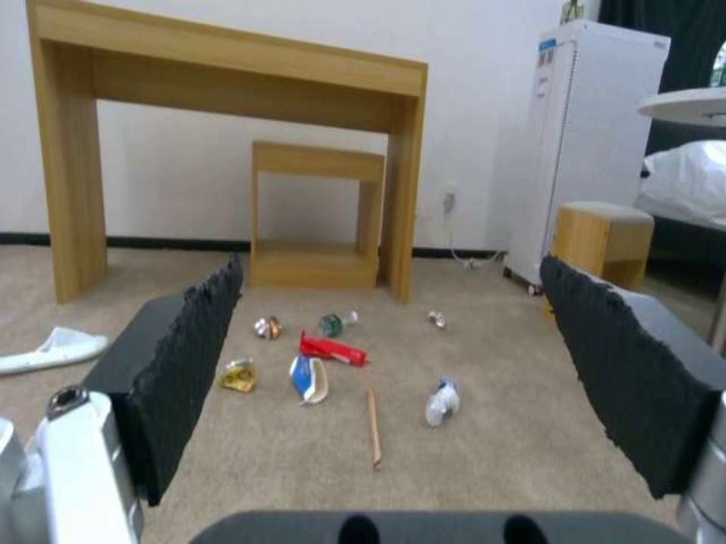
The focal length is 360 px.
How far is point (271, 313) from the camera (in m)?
1.38
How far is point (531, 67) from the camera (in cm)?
221.0
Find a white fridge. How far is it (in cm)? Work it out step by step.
Position in the image: (583, 146)
Edges: (523, 149), (639, 173)
Size in pixels = √((639 − 523)² + (173 − 149)²) = 118 px
Actual size ≈ 57.6 cm
Distance = focal length × actual size ÷ size in pixels = 360 × 57.6 ÷ 118 = 175.7 cm
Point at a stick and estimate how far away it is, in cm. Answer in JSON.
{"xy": [371, 391], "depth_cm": 100.0}
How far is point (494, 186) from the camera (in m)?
2.31
